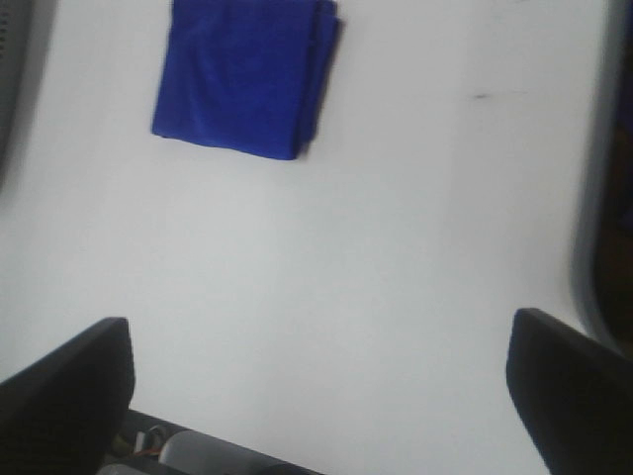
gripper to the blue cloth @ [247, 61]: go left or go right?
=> left
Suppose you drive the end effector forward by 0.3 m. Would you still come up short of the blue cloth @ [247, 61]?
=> yes
